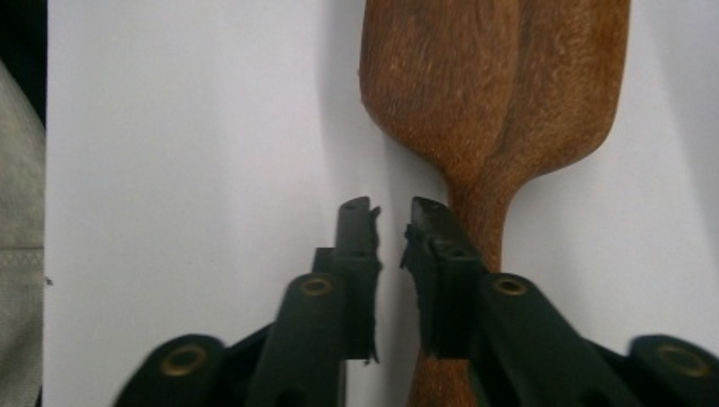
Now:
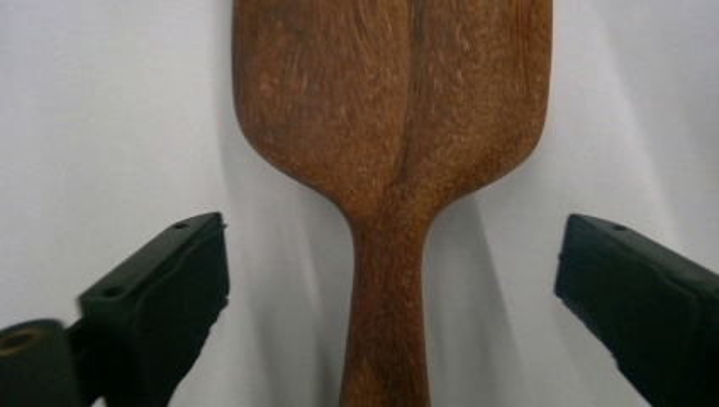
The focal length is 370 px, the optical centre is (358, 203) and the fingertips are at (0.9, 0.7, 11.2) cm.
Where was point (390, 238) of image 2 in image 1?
[485, 201]
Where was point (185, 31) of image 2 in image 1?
[296, 18]
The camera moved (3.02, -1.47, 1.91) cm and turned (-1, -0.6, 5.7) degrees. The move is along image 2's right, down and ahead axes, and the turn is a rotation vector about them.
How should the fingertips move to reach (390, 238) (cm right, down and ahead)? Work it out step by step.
In image 1: (485, 201)
Lens distortion: small
Without the rotation = (485, 201) rotated by (1, 0.6, -5.7) degrees = (488, 182)
Disparity in x = 488 - 390 = 98 px
Pixels from centre = 488 - 358 = 130 px
Depth = (focal length × move right - pixels from centre × move ahead) / disparity = (370 × 3.02 - 130 × 1.91) / 98 = (1117.4 - 248.3) / 98 = 869.1 / 98 = 8.9 cm
Right of the camera = (x - centre x) × depth / focal length = (390 - 358) × 8.9 / 370 = 0.8 cm
Down from the camera = (y - centre y) × depth / focal length = (238 - 203) × 8.9 / 370 = 0.8 cm
From the fingertips = (right, down, depth) - fingertips = (0.8, 0.8, 8.9) - (0.9, 0.7, 11.2) = (-0.1, 0.1, -2.3) cm
Between the fingers? yes
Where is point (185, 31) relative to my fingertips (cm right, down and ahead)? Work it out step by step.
In image 1: (296, 18)
Lens distortion: small
Without the rotation = (296, 18) rotated by (1, 0.6, -5.7) degrees = (281, 17)
Disparity in x = 281 - 185 = 96 px
Pixels from centre = 281 - 358 = -77 px
Depth = (focal length × move right - pixels from centre × move ahead) / disparity = (370 × 3.02 - (-77) × 1.91) / 96 = (1117.4 - (-147.07)) / 96 = 1264.47 / 96 = 13.2 cm
Right of the camera = (x - centre x) × depth / focal length = (185 - 358) × 13.2 / 370 = -6.2 cm
Down from the camera = (y - centre y) × depth / focal length = (31 - 203) × 13.2 / 370 = -6.1 cm
From the fingertips = (right, down, depth) - fingertips = (-6.2, -6.1, 13.2) - (0.9, 0.7, 11.2) = (-7.1, -6.8, 2.0) cm
Between the fingers? no
